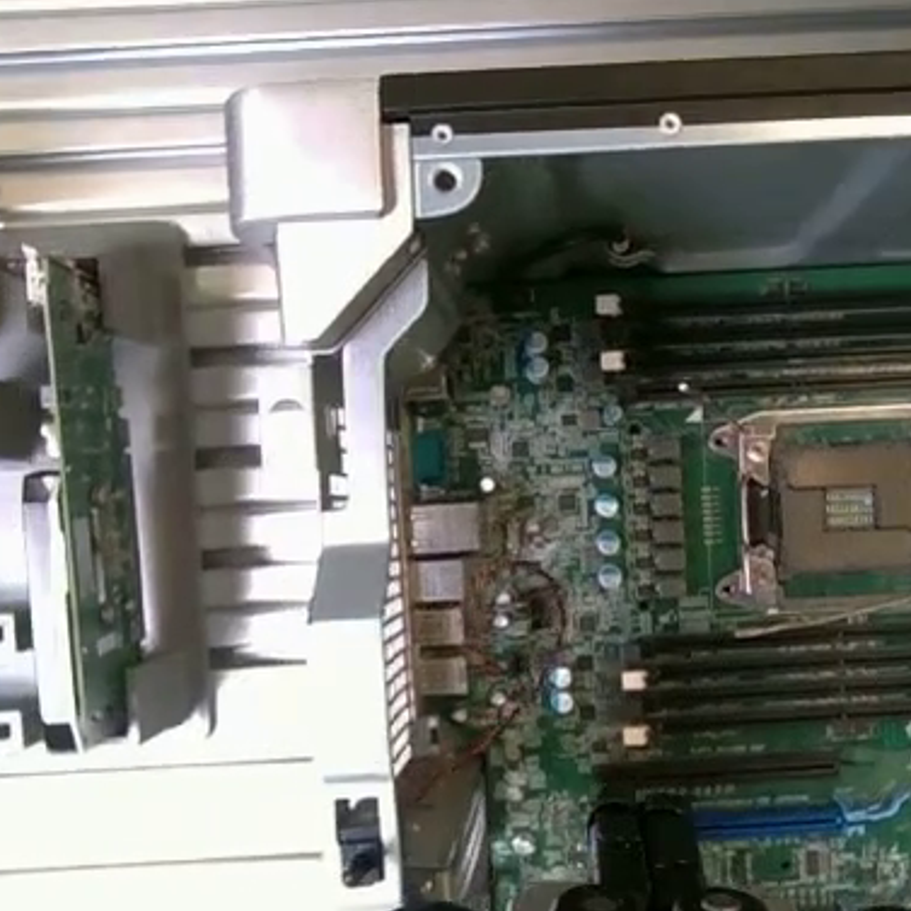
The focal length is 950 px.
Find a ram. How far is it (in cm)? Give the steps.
Pixel: (90, 506)
Endpoints: (74, 262), (115, 736)
Apparent span = √((115 − 74)² + (736 − 262)²) = 476 px
Physical span ≈ 16.1 cm
Distance from the camera = focal length × physical span / apparent span = 950 × 16.1 / 476 = 32.1 cm
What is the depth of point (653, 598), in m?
0.360
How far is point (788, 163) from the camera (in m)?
0.232
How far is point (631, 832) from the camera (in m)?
0.136
